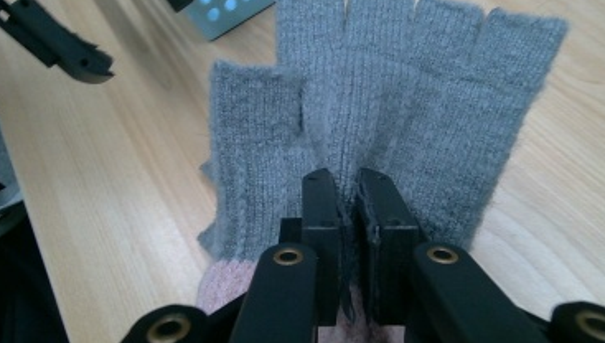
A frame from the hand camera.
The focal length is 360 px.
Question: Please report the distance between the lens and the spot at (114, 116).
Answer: 0.272 m

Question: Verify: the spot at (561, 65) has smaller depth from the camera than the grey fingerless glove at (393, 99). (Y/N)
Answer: N

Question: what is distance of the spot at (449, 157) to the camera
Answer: 0.114 m

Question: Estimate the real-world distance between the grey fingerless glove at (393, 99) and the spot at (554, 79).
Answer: 0.177 m

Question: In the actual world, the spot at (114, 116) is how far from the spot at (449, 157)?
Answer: 0.249 m

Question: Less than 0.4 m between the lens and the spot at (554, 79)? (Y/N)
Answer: Y

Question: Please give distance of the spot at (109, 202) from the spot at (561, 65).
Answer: 0.315 m

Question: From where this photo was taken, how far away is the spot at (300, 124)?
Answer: 0.122 m

